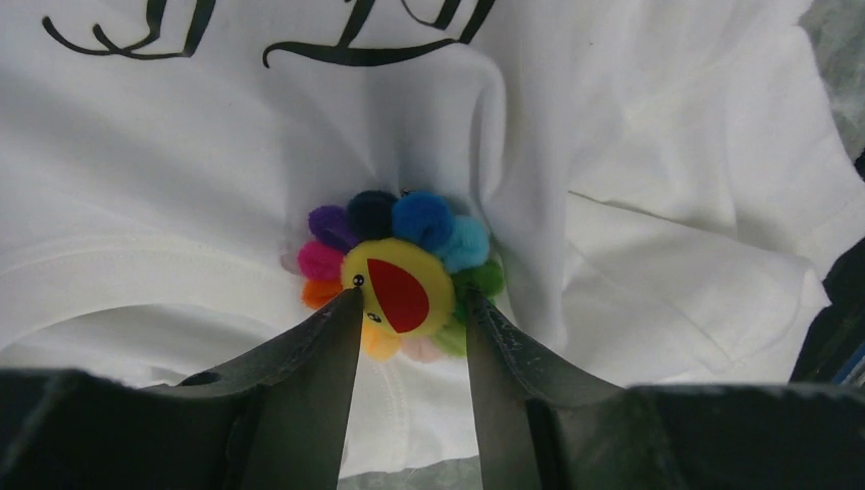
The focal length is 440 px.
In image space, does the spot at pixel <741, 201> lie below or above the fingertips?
The spot at pixel <741, 201> appears above the fingertips in the image.

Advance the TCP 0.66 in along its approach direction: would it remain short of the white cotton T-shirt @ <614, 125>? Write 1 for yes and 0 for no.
1

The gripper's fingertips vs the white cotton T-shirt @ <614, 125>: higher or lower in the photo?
In the photo, the gripper's fingertips appear lower than the white cotton T-shirt @ <614, 125>.

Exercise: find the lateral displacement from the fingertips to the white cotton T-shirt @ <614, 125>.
Something like 64 mm to the right.

